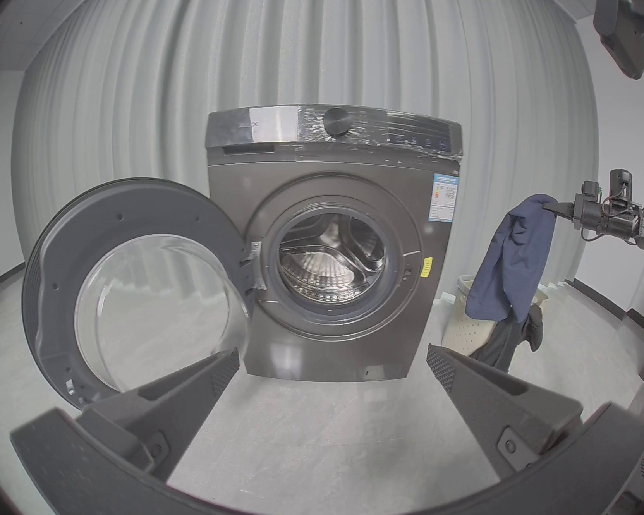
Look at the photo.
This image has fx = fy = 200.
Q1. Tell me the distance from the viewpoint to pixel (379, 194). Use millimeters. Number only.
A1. 425

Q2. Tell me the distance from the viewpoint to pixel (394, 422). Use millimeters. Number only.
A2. 521

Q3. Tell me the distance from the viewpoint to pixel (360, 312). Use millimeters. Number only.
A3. 541

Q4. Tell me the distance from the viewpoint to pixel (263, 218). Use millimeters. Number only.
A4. 461

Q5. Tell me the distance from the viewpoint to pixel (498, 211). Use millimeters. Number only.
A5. 954

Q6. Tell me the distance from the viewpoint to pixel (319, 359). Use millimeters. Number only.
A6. 613

